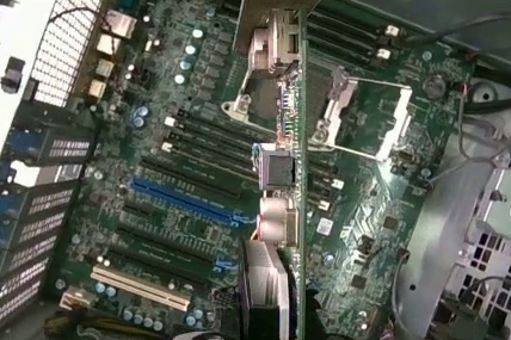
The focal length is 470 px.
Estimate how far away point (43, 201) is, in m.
0.33
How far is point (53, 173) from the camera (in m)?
0.33
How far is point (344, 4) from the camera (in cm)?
40.0
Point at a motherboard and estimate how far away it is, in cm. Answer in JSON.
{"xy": [177, 105], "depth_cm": 40.1}
